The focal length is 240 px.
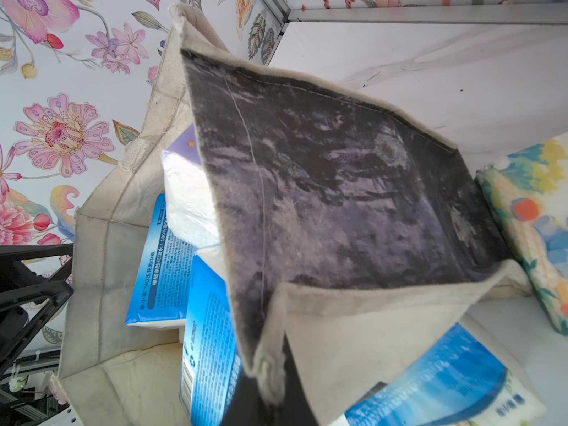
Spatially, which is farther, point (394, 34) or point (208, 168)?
point (394, 34)

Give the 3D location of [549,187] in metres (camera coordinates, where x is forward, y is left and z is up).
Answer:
(0.202, -0.206, 0.019)

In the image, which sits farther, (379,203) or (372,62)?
(372,62)

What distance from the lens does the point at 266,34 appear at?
0.582 m

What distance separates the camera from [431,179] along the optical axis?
0.224 meters

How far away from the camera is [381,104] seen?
204mm

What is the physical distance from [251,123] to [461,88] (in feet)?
1.018

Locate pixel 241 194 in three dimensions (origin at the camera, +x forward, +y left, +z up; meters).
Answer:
(0.106, 0.020, 0.008)

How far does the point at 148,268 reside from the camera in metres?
0.232

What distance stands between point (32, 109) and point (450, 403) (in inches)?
26.40

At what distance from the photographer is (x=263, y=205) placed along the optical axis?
0.113 metres

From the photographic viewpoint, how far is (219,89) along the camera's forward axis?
0.399 ft

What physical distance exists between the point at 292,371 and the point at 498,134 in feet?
1.098

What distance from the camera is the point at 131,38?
420 mm

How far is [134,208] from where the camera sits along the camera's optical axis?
26.6 cm

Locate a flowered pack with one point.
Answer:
(560,240)

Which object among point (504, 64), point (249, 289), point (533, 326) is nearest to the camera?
point (249, 289)

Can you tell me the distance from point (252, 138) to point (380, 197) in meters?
0.099
